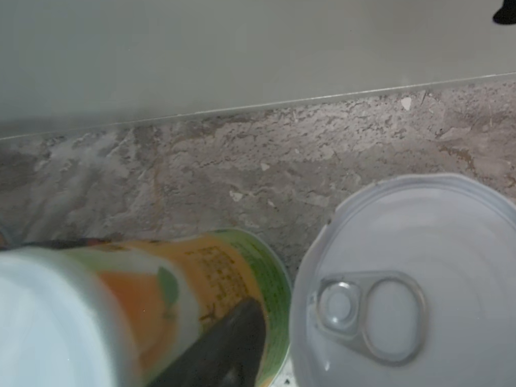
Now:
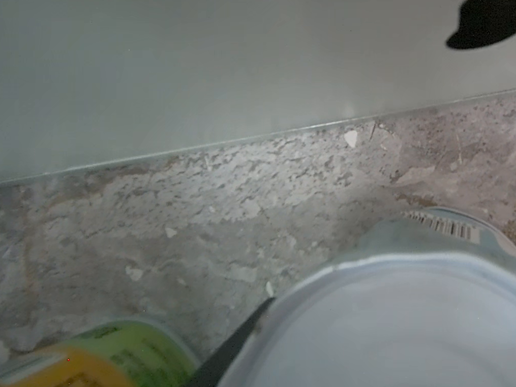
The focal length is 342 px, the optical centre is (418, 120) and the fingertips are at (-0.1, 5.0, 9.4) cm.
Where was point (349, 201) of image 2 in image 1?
[402, 150]
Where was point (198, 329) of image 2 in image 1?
[282, 240]
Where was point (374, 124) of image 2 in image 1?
[424, 93]
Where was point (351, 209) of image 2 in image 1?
[403, 156]
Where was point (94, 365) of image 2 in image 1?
[221, 244]
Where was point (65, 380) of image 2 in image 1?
[208, 247]
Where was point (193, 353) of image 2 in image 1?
[278, 257]
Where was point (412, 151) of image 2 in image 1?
[453, 115]
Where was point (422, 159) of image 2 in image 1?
[461, 121]
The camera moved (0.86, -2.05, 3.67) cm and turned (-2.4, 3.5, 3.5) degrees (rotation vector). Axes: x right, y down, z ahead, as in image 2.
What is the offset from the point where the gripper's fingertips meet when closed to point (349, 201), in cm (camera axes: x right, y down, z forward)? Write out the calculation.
Same point in image 1: (402, 150)
Lens distortion: small
Without the rotation = (402, 150) rotated by (2.4, -3.5, -3.5) degrees = (382, 137)
Shift in y = 137 − 201 = -64 px
Pixels from centre = 137 − 120 = 17 px
Depth = (focal length × move down − pixels from centre × move ahead) / shift = (342 × (-2.05) − 17 × 3.67) / (-64) = (-701.1 − 62.39) / (-64) = -763.49 / (-64) = 11.9 cm
Right of the camera ≈ -2.4 cm
Down from the camera ≈ 2.6 cm
From the fingertips = (right, down, depth) − fingertips = (-2.4, 2.6, 11.9) − (-0.1, 5.0, 9.4) = (-2.3, -2.4, 2.5) cm
Would closing now pinch that exact spot? no
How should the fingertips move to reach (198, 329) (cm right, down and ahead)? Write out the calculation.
Same point in image 1: (282, 240)
Lens distortion: small
Without the rotation = (282, 240) rotated by (2.4, -3.5, -3.5) degrees = (267, 236)
Shift in y = 236 − 329 = -93 px
Pixels from centre = 236 − 120 = 116 px
Depth = (focal length × move down − pixels from centre × move ahead) / shift = (342 × (-2.05) − 116 × 3.67) / (-93) = (-701.1 − 425.72) / (-93) = -1126.82 / (-93) = 12.1 cm
Right of the camera ≈ -7.7 cm
Down from the camera ≈ 6.9 cm
From the fingertips = (right, down, depth) − fingertips = (-7.7, 6.9, 12.1) − (-0.1, 5.0, 9.4) = (-7.6, 1.9, 2.7) cm
Would closing now pinch that exact spot? no
